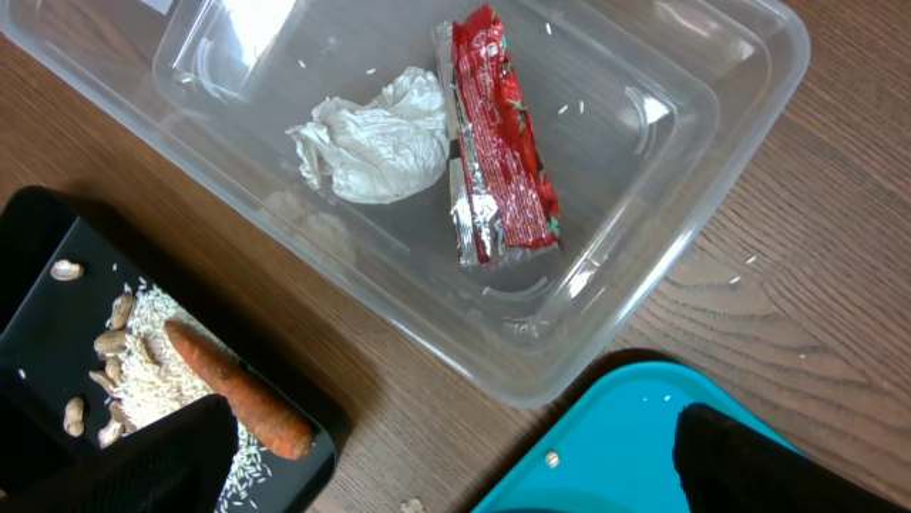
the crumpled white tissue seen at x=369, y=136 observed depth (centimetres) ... 25
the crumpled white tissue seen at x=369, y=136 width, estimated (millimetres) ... 54
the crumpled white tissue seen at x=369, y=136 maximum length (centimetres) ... 9
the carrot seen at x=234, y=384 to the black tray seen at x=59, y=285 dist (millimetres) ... 160
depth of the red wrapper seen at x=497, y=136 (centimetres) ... 24
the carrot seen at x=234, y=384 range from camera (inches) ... 12
